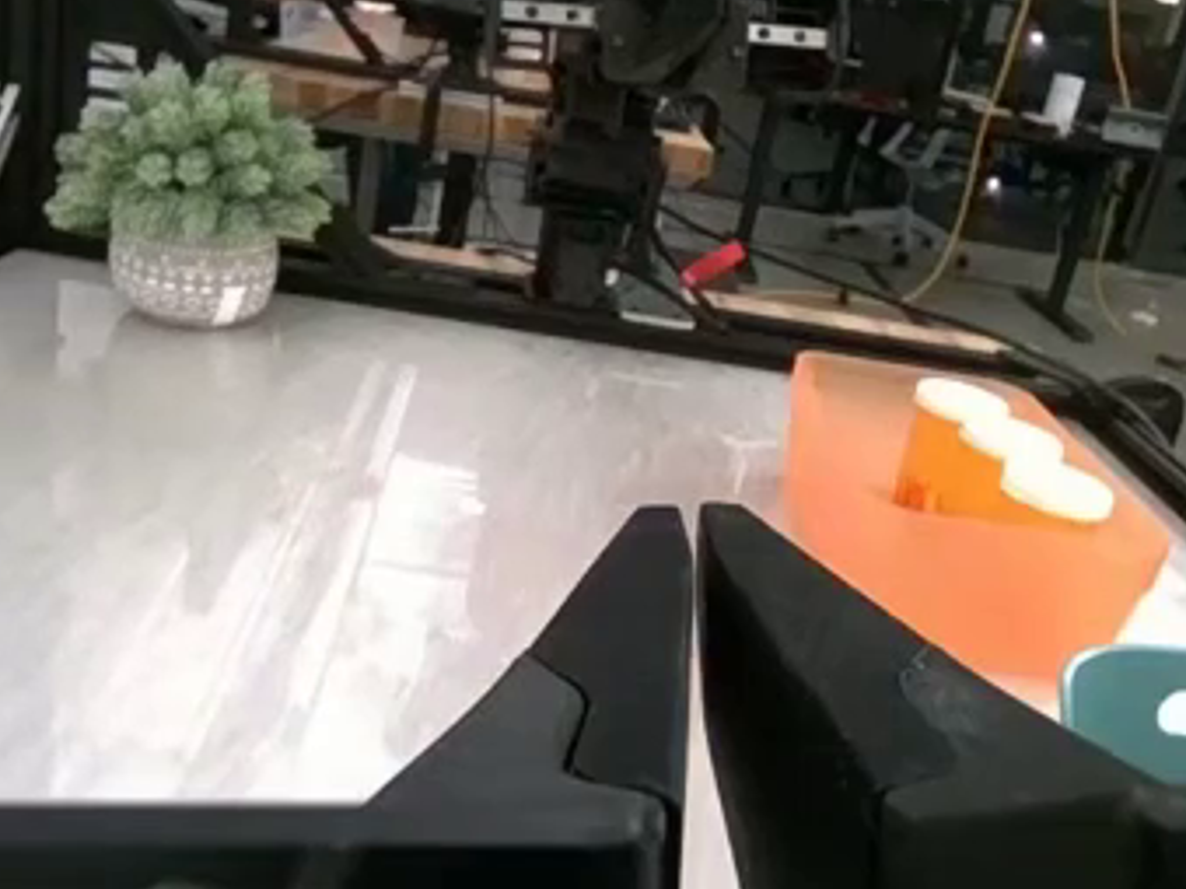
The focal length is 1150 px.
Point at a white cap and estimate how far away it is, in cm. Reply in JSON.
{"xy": [1047, 484], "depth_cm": 49.7}
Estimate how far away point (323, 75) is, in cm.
157.7
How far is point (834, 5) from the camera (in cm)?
58.1
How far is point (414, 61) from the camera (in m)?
1.628
